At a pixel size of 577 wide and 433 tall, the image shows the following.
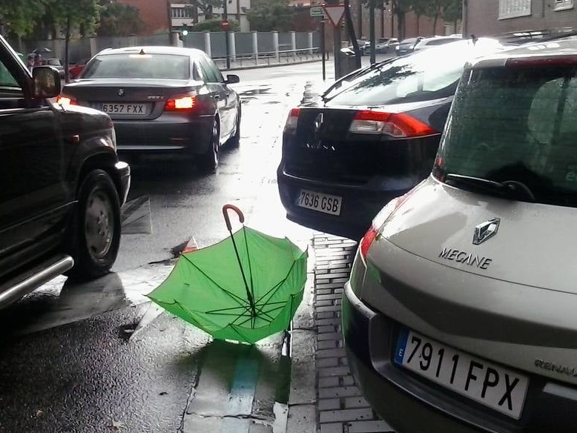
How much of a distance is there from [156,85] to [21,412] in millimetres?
6719

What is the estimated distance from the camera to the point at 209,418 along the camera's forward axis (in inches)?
152

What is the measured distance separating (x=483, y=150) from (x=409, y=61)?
3452 millimetres

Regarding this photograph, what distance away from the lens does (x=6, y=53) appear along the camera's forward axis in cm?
507

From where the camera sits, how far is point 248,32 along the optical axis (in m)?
53.4

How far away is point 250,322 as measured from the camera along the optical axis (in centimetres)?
458

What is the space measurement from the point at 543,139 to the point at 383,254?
67cm

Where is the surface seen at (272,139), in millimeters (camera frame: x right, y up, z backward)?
(-274, 1339, -14568)

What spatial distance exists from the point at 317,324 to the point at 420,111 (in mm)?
1499

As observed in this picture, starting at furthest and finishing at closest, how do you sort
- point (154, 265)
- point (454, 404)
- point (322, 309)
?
point (154, 265), point (322, 309), point (454, 404)

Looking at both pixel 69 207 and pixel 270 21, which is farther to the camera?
pixel 270 21

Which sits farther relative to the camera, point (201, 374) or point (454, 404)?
point (201, 374)

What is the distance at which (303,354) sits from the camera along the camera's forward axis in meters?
4.58

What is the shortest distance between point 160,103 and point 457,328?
26.5 ft

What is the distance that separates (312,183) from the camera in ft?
18.7

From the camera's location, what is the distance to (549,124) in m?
2.73

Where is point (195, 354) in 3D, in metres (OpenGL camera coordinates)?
(-0.51, -0.75, -4.64)

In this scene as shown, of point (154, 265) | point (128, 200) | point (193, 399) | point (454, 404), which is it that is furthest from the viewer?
point (128, 200)

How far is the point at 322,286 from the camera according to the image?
5.76 meters

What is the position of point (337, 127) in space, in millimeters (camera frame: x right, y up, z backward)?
(324, 581, -5517)

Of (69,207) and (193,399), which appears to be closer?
(193,399)

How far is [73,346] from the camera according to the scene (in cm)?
474

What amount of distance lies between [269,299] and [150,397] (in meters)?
0.87
